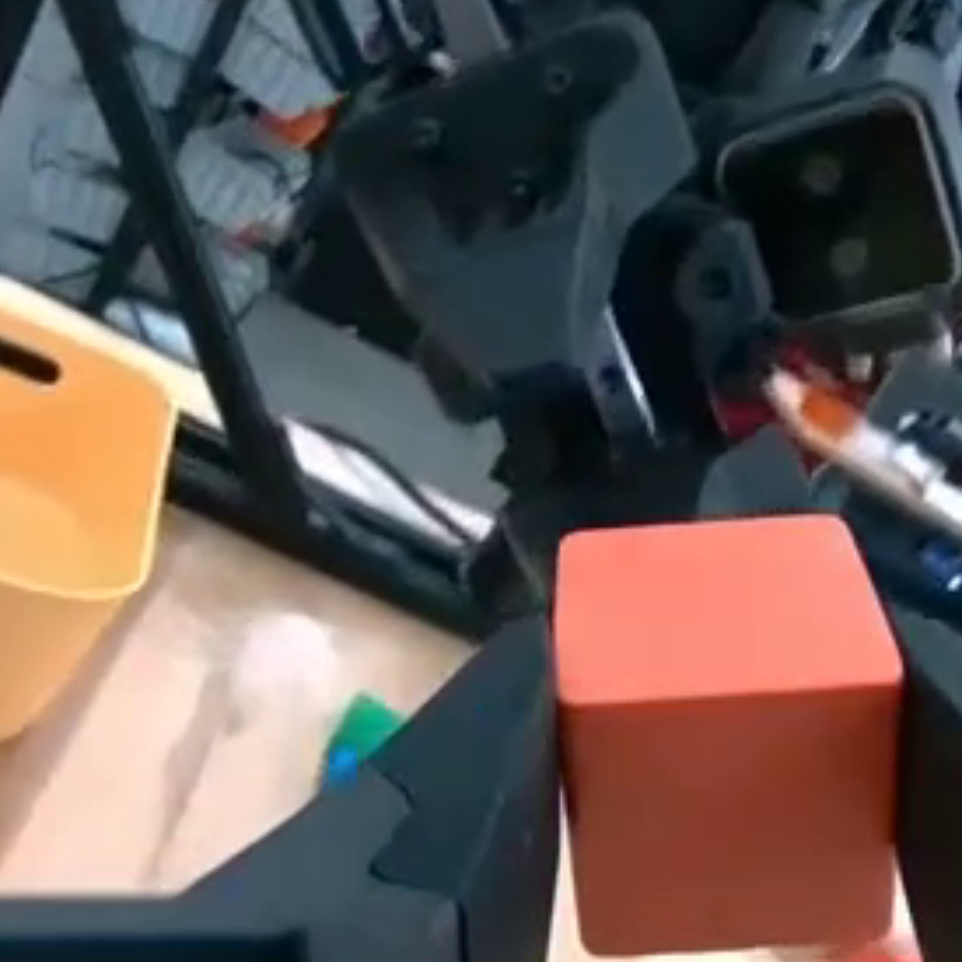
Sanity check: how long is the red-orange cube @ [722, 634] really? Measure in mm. around 38 mm
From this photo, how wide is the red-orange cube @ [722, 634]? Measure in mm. About 27 mm across.
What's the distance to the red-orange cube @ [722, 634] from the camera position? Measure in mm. Looks like 94 mm.
